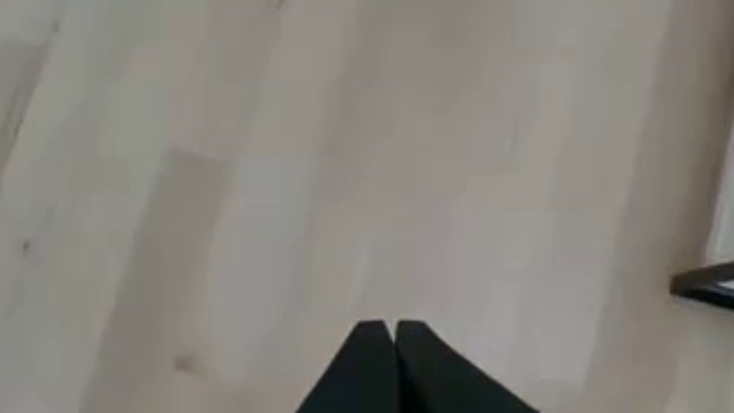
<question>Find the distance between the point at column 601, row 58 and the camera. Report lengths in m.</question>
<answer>The point at column 601, row 58 sits about 0.487 m away.</answer>
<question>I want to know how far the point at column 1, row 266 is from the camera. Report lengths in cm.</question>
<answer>Somewhere near 44.9 cm.</answer>
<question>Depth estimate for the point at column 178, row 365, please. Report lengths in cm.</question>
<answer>The depth is 44.0 cm.</answer>
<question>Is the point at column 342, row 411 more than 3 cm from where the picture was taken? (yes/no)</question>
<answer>yes</answer>
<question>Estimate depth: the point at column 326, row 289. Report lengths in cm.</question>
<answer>45.2 cm, roughly.</answer>
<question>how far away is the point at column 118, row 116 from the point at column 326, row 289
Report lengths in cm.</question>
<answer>Just about 17.3 cm.</answer>
